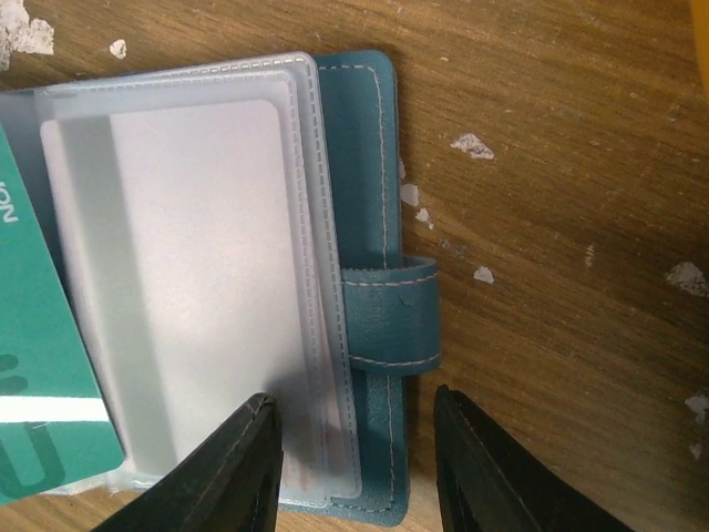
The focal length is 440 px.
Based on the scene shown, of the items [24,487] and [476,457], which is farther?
[24,487]

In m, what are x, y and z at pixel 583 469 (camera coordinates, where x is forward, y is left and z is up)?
(0.093, -0.049, -0.044)

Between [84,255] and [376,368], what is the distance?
2.69 inches

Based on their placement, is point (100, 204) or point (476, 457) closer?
point (476, 457)

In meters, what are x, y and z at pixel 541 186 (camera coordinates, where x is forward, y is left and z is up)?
(0.087, -0.037, 0.016)

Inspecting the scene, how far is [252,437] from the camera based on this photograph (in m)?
0.075

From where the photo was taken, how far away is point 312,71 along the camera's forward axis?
74mm

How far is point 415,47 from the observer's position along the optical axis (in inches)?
3.48

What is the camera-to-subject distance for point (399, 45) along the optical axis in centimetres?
8.9

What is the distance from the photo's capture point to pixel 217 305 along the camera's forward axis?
90mm

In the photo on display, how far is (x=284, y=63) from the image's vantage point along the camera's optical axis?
0.246 feet

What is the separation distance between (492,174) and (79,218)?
0.088m

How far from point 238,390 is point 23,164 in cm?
6.8

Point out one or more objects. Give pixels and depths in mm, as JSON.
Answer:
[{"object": "pale whitish card", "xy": [189, 288], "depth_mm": 90}, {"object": "teal green card", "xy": [39, 367], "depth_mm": 99}]

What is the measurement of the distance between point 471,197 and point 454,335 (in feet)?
0.098

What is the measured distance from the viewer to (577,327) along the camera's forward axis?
89mm

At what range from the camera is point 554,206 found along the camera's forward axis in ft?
0.286
